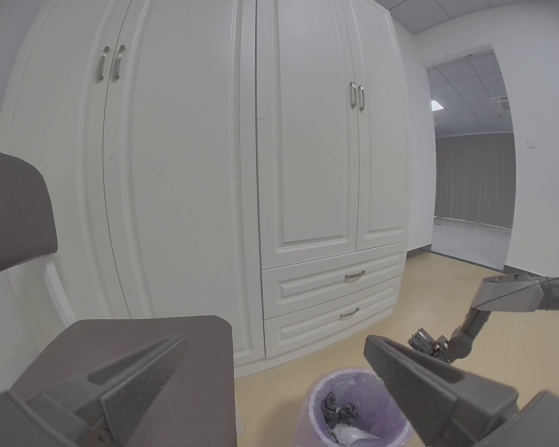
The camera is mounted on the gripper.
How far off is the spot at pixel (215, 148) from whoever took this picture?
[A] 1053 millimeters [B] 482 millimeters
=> B
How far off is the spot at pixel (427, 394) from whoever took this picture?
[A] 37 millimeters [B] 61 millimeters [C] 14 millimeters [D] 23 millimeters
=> A
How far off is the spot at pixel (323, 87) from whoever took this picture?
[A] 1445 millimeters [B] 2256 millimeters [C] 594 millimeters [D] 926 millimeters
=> C
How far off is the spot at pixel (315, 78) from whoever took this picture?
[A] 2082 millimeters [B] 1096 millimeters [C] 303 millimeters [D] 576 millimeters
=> D
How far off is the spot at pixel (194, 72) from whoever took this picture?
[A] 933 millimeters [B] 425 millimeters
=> B
